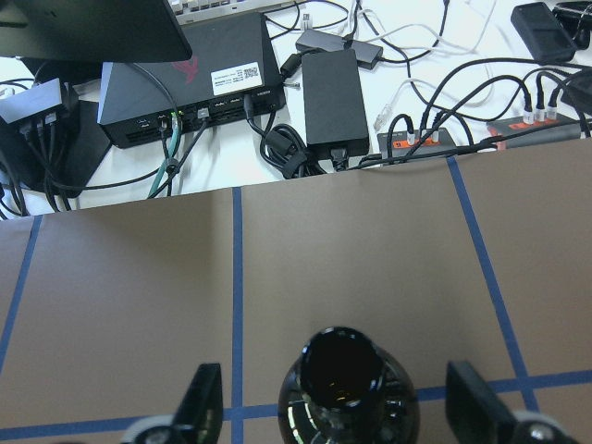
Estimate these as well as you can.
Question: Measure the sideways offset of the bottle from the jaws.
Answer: 0.003 m to the right or so.

